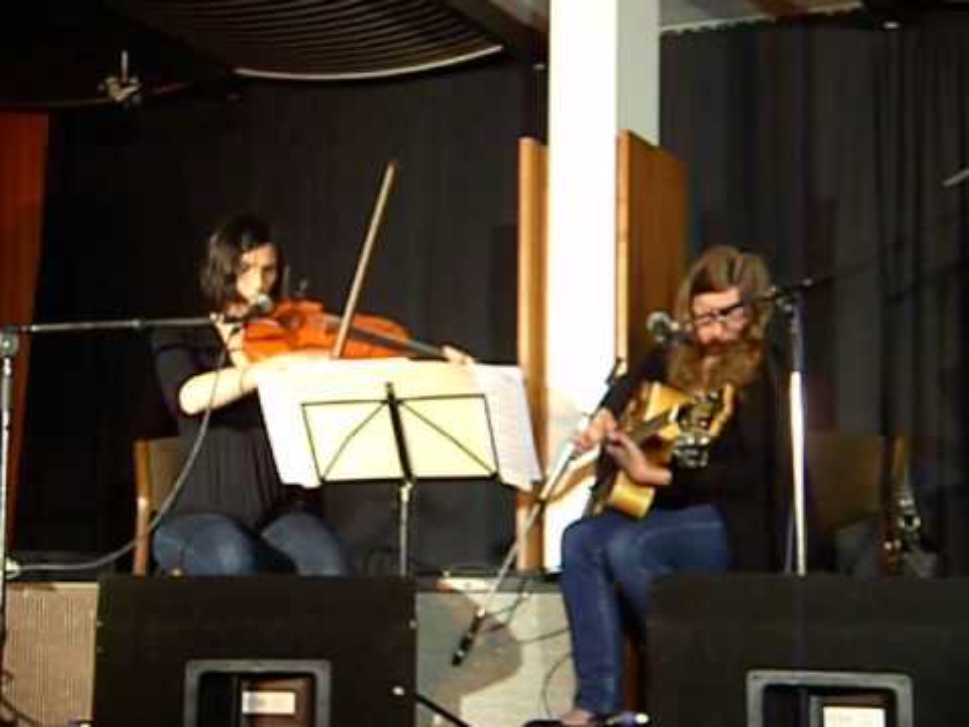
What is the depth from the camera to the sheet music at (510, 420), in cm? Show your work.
Edges: (495, 364), (527, 491)
Real size parallel to the image plane ≈ 26.8 cm
Apparent size = √((527 - 495)² + (491 - 364)²) = 131 px
Focal length ≈ 1700 px
Distance = focal length · real size / apparent size = 1700 · 26.8 / 131 = 347.8 cm
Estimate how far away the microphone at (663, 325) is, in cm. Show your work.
Edges: (646, 327), (683, 327)
Real size parallel to the image plane ≈ 7.9 cm
Apparent size = 683 - 646 = 37 px
Distance = focal length · real size / apparent size = 1700 · 7.9 / 37 = 363.0 cm
